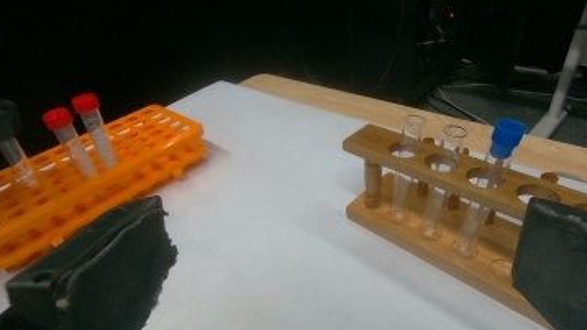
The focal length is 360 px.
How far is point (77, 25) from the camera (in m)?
0.902
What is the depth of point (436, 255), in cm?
27.3
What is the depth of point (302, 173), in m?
0.403
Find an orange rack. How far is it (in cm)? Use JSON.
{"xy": [17, 219], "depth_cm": 31.7}
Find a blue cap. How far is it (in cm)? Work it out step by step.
Location: (509, 128)
Edge pixels: (496, 156), (514, 120)
Apparent size = √((514 - 496)² + (156 - 120)²) = 40 px
True size ≈ 2.2 cm
Distance = focal length × true size / apparent size = 360 × 2.2 / 40 = 19.8 cm
